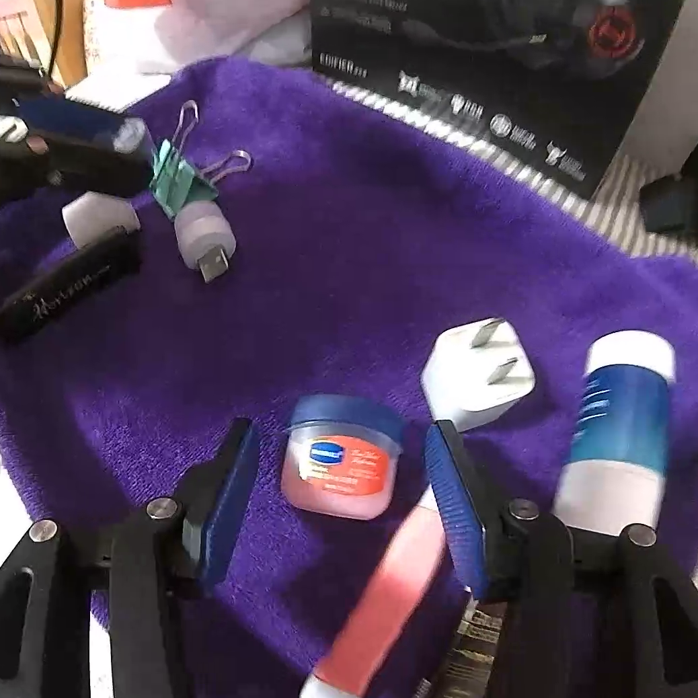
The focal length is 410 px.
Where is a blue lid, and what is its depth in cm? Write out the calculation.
Location: (345, 412)
Opposite edges: (294, 407), (404, 424)
Size in the image = √((404 − 294)² + (424 − 407)²) = 111 px
True size ≈ 3.4 cm
Depth = focal length × true size ÷ size in the image = 410 × 3.4 ÷ 111 = 12.6 cm
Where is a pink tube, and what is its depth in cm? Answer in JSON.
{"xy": [387, 593], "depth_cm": 10.1}
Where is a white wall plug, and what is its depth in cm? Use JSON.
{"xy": [475, 378], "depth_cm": 11.6}
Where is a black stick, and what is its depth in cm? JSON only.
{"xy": [66, 290], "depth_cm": 15.3}
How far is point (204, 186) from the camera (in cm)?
17.7
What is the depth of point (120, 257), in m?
0.16
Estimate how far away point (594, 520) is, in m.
0.09
